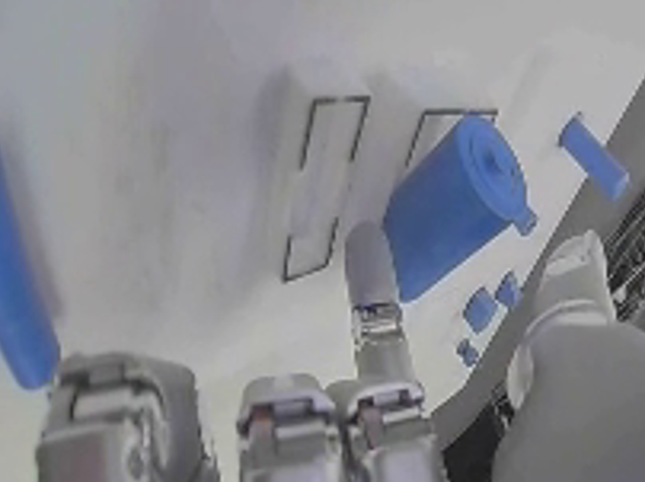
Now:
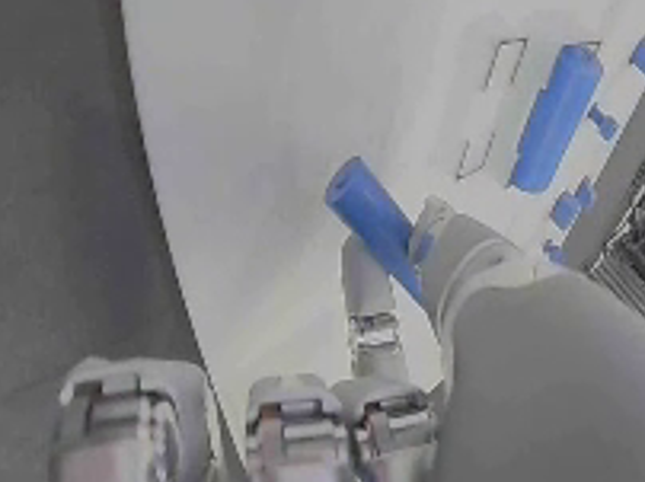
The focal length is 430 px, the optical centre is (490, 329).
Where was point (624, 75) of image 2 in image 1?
[550, 159]
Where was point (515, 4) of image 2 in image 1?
[364, 55]
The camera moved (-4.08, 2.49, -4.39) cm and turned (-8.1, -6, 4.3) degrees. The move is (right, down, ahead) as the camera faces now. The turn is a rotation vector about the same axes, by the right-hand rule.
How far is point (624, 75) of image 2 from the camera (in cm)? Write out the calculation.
Same point in image 1: (550, 159)
Lens distortion: too large to triangulate
Estimated depth ≈ 28.2 cm
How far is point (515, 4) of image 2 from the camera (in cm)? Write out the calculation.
Same point in image 1: (364, 55)
Lens distortion: too large to triangulate
Estimated depth ≈ 15.1 cm
